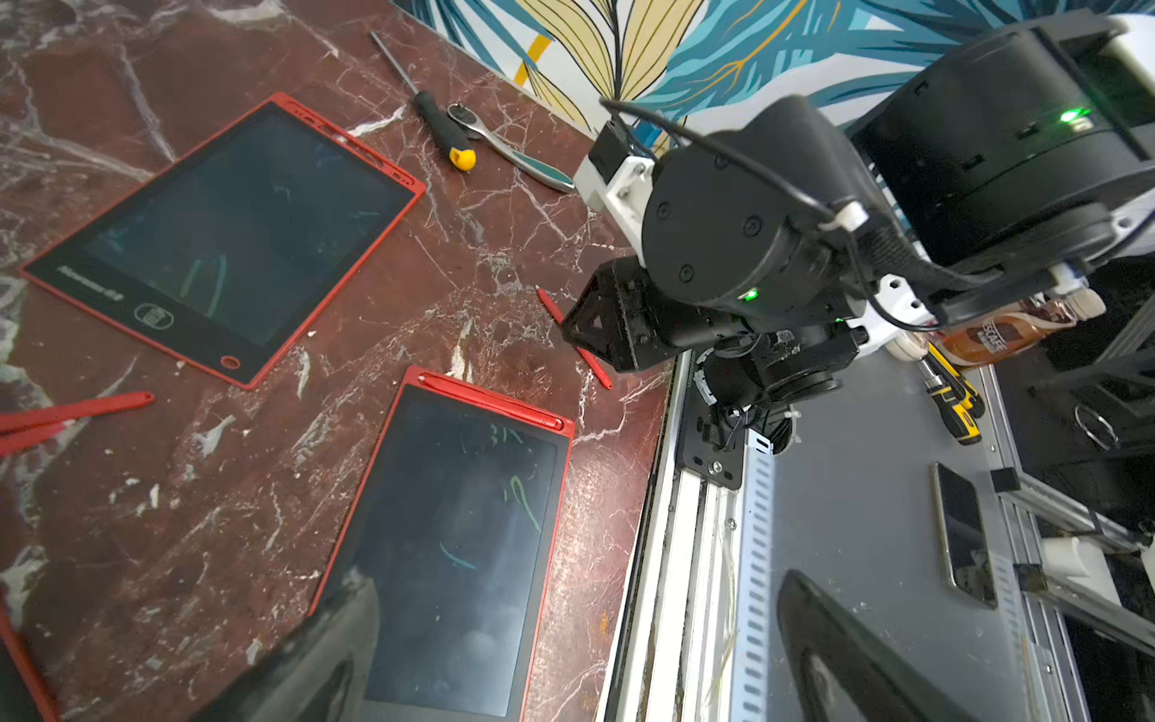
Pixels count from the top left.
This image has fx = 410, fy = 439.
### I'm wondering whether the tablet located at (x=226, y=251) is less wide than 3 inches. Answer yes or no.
No.

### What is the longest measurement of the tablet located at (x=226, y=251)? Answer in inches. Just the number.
8.9

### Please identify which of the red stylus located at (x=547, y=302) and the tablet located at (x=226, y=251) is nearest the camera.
tablet

